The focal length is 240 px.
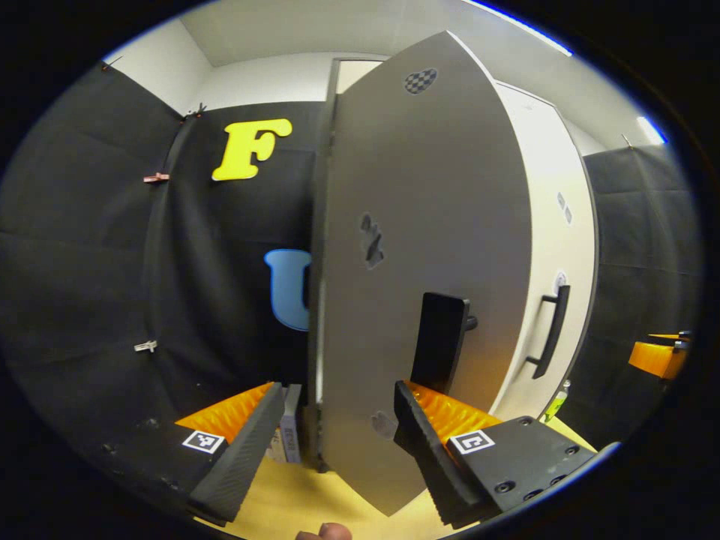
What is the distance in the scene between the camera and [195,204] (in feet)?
2.253

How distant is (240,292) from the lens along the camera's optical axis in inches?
29.59

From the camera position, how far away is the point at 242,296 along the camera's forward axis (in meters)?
0.754

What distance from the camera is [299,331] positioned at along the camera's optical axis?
800mm

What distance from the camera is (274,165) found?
0.753 m

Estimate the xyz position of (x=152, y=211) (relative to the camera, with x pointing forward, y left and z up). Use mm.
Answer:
(598, 739, 245)

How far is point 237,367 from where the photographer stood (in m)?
0.750

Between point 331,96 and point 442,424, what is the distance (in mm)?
485

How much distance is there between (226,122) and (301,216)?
60.1 cm

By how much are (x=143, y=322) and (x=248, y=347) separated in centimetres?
42.2

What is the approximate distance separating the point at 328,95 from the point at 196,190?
66.1 centimetres

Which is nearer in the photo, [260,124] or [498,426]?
[498,426]

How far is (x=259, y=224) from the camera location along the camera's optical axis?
2.475 ft

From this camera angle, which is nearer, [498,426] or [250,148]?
[498,426]

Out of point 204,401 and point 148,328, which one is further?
point 204,401

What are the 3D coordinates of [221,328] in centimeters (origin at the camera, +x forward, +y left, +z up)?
(73.3, 49.2, -23.8)

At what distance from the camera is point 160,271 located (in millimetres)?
635

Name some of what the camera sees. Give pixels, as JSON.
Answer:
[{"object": "bottle", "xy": [557, 401]}]
